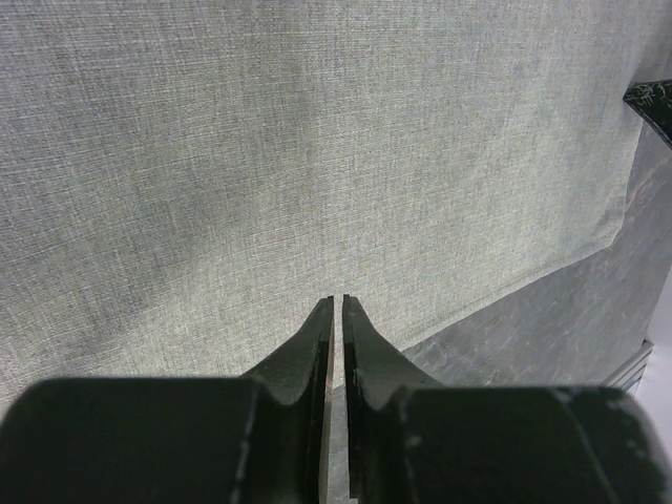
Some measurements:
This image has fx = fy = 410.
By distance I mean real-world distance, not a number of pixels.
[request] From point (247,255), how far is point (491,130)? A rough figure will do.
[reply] roughly 6 inches
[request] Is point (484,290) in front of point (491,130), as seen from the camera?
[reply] no
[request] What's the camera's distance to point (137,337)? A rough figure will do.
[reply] roughly 6 inches
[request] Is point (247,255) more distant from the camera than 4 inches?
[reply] yes
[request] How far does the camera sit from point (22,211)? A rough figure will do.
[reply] roughly 5 inches
